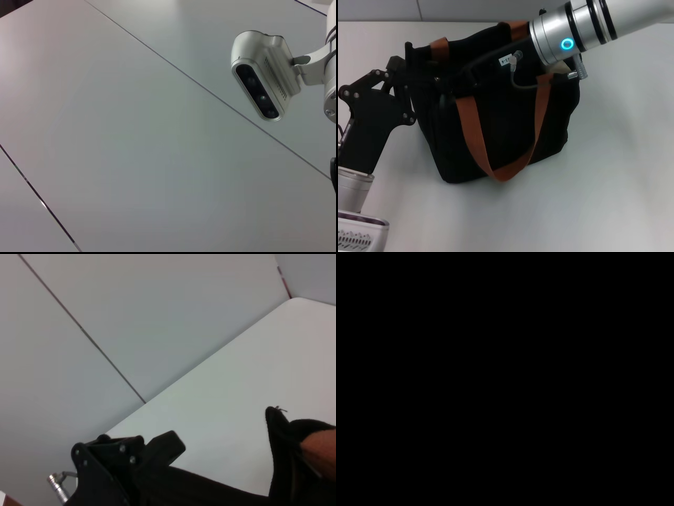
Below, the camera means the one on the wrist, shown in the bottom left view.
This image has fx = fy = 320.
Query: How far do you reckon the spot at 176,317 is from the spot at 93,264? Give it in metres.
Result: ~0.185 m.
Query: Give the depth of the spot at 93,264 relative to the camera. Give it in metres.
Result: ~0.560 m.
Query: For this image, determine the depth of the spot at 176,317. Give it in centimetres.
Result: ~64.6 cm.
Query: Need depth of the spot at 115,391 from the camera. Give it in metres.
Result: ~0.673 m.
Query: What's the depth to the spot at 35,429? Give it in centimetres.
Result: ~65.5 cm.
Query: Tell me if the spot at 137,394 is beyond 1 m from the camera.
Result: No.
